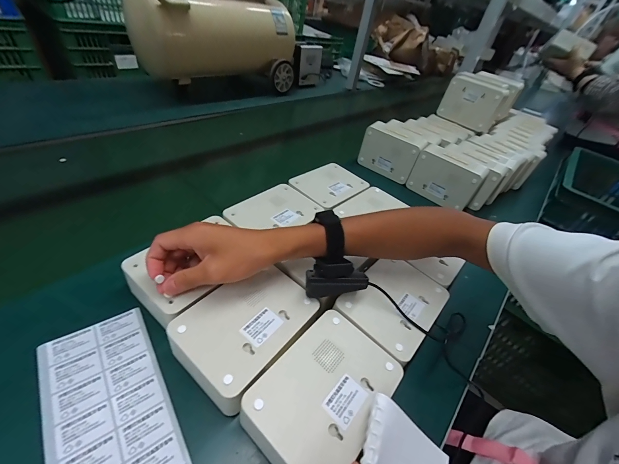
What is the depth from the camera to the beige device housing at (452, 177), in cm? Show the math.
Opposite edges: (417, 158), (477, 190)
Physical span across the line of sight ≈ 15.7 cm
Span in pixels = √((477 − 417)² + (190 − 158)²) = 68 px
Focal length ≈ 270 px
Distance from the camera = focal length × physical span / span in pixels = 270 × 15.7 / 68 = 62.3 cm
